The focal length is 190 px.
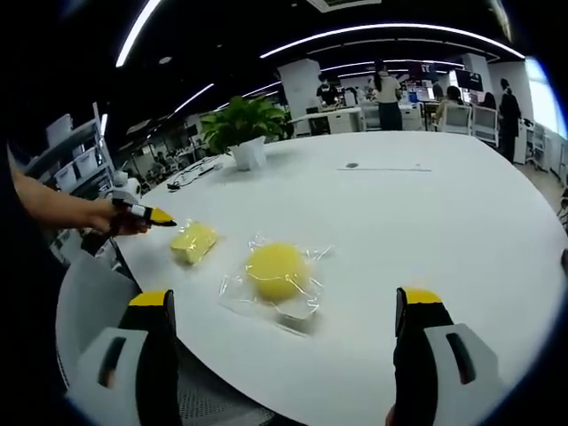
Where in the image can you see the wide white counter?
[461,232]

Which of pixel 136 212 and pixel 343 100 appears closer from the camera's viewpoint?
pixel 136 212

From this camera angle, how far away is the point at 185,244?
33.6 centimetres

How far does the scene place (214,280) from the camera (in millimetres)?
286

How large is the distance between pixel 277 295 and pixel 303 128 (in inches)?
180.37

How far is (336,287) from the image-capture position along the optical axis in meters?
0.22

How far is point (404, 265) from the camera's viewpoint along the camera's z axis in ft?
0.69

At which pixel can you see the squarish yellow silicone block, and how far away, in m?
[193,240], 0.344 m

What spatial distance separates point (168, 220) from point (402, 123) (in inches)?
123.00

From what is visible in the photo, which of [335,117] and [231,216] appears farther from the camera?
[335,117]

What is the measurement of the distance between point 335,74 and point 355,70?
733 millimetres

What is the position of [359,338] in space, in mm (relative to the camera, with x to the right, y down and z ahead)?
(79, 137, 152)

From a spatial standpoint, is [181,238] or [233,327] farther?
[181,238]

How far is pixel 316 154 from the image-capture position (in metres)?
0.75

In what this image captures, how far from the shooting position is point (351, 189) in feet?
1.40

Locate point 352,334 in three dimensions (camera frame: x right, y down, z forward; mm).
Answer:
(73, 134, 159)

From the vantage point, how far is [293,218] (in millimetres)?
387

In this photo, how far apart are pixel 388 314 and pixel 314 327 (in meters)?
0.09

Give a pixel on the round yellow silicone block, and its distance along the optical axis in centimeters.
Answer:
(277, 271), 22.3 centimeters

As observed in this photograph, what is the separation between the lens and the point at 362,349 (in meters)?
0.14

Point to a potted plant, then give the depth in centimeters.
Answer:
(246,132), 70.3 centimeters
